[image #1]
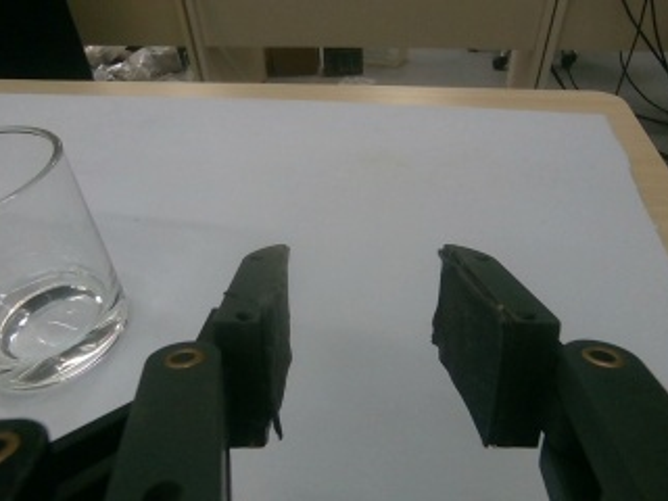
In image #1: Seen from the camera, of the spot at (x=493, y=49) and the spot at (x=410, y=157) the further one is the spot at (x=493, y=49).
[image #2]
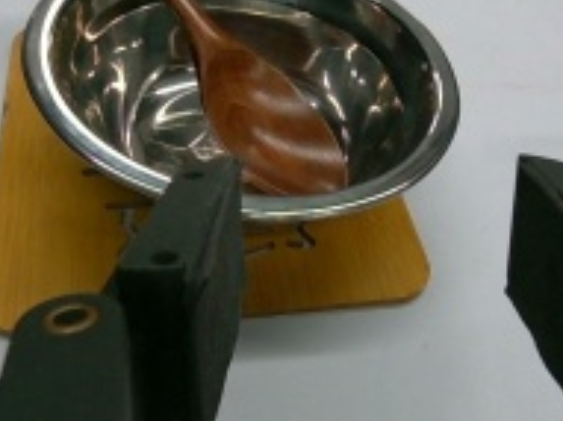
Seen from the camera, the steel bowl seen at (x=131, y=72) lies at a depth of 23.3 centimetres.
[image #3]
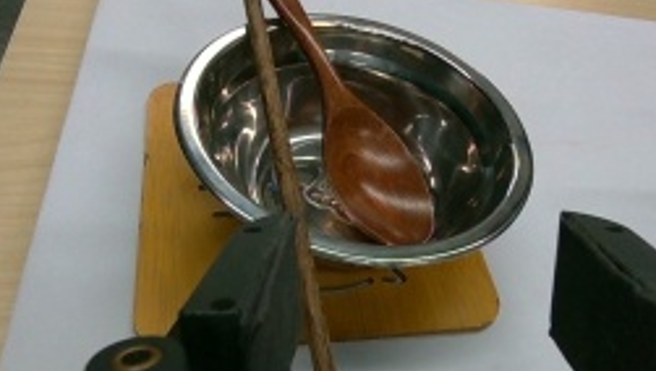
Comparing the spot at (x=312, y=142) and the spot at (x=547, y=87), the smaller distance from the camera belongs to the spot at (x=312, y=142).
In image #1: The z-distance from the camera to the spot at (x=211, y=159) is 31.7 centimetres.
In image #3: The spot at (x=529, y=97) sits 33.5 centimetres from the camera.
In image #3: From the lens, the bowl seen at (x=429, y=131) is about 25.9 centimetres away.
